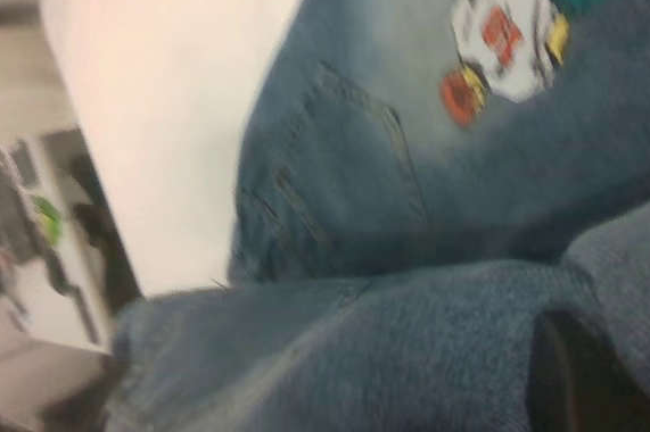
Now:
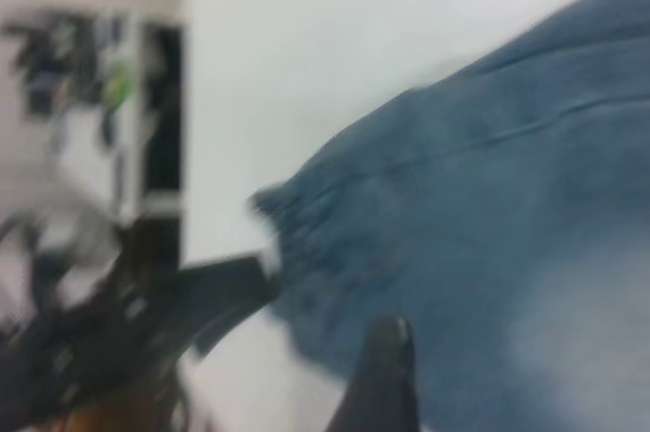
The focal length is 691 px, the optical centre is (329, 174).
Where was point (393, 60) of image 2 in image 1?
[234, 53]
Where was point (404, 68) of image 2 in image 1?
[245, 54]
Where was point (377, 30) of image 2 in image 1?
[212, 36]
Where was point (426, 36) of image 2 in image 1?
[248, 20]
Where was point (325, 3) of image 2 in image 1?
[166, 39]
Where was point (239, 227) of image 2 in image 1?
[184, 273]
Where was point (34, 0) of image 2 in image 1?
out of view
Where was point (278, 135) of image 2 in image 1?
[179, 172]
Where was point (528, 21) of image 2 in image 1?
out of view
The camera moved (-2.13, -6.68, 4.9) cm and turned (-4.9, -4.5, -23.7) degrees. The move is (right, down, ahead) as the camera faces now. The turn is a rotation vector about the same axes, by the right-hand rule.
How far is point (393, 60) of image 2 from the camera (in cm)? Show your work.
Same point in image 1: (234, 53)
Lens distortion: small
Without the rotation = (234, 53) rotated by (4.9, 4.5, 23.7) degrees = (355, -24)
Parallax in y = -24 - 60 = -84 px
Pixels from centre = -24 - 174 = -198 px
Depth = (focal length * move down - pixels from centre * move ahead) / parallax = (691 * (-6.68) - (-198) * 4.9) / (-84) = (-4615.88 - (-970.2)) / (-84) = -3645.68 / (-84) = 43.4 cm
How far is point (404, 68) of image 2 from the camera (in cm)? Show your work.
Same point in image 1: (245, 54)
Lens distortion: small
Without the rotation = (245, 54) rotated by (4.9, 4.5, 23.7) degrees = (365, -19)
Parallax in y = -19 - 68 = -87 px
Pixels from centre = -19 - 174 = -193 px
Depth = (focal length * move down - pixels from centre * move ahead) / parallax = (691 * (-6.68) - (-193) * 4.9) / (-87) = (-4615.88 - (-945.7)) / (-87) = -3670.18 / (-87) = 42.2 cm
